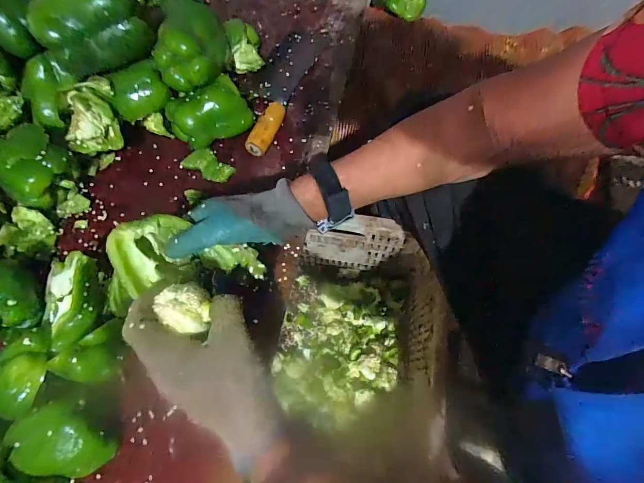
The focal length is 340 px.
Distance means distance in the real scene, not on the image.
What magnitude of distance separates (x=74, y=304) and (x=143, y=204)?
15.7cm

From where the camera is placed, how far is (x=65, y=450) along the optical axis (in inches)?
13.10

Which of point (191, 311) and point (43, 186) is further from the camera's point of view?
point (43, 186)

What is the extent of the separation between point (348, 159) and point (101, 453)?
0.386 m

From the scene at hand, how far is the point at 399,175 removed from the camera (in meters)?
0.324

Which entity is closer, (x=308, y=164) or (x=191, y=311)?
(x=191, y=311)

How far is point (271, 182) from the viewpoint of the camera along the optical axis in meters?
0.487

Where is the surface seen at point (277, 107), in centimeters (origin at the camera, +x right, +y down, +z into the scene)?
(-6.3, -19.3, 49.3)

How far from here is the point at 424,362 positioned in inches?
20.71

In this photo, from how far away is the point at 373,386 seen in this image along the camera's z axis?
0.624 m

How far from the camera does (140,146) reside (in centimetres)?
50.5

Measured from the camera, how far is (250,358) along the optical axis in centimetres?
27.9

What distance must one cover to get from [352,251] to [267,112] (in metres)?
0.296

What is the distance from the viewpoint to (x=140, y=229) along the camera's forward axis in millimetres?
311

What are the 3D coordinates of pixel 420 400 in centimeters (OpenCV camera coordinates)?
(14.6, 23.5, 51.0)

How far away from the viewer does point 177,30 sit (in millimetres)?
405

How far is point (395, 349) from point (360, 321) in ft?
0.315

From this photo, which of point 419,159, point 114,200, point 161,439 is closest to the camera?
point 419,159

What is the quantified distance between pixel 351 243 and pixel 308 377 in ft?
0.894

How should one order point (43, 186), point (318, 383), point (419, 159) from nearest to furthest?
point (419, 159)
point (43, 186)
point (318, 383)

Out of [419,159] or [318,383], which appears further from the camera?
[318,383]

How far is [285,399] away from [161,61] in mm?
584

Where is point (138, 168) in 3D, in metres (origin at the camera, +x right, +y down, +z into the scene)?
(-0.263, -0.105, 0.493)
